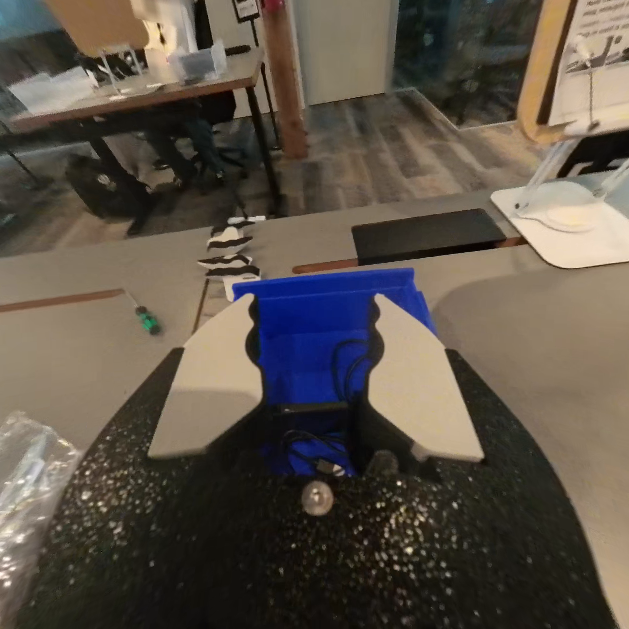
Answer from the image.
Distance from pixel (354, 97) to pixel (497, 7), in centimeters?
That's roughly 140 cm.
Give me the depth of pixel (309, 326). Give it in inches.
Estimated at 15 in.
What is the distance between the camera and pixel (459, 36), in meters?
Around 2.56 m.
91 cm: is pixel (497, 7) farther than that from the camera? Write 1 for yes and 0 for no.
1
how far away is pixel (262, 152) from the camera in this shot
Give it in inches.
Depth: 69 in.
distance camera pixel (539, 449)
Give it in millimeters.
It's 62 mm away.
